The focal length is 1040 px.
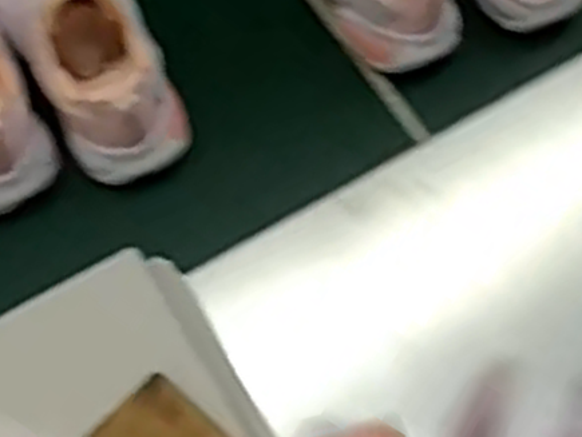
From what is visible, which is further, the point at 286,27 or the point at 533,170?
the point at 286,27

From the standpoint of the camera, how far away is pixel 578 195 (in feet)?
2.073

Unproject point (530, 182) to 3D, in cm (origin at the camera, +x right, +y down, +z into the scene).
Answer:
(14.8, -2.2, 63.7)

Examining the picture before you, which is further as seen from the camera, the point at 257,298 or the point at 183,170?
the point at 183,170

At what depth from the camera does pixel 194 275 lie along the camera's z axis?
2.015 feet

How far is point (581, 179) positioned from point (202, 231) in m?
0.236

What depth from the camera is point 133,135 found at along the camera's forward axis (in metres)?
0.635

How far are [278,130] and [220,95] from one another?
0.213 ft

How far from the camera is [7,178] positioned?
63.1 cm

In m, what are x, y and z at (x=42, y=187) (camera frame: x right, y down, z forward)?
(-0.156, -0.020, 0.657)

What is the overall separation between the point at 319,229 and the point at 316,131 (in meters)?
0.096

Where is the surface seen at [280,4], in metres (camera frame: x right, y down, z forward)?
(-0.008, -0.155, 0.746)

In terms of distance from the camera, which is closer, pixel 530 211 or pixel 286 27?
pixel 530 211

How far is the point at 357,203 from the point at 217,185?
0.103m

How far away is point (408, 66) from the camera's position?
0.685 m

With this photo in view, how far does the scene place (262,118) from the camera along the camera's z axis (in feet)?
2.340

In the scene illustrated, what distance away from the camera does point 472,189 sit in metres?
0.635

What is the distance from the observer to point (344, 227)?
24.44 inches

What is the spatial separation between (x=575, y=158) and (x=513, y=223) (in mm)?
62

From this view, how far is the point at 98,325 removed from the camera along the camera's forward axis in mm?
588

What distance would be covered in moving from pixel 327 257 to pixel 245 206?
0.231 ft
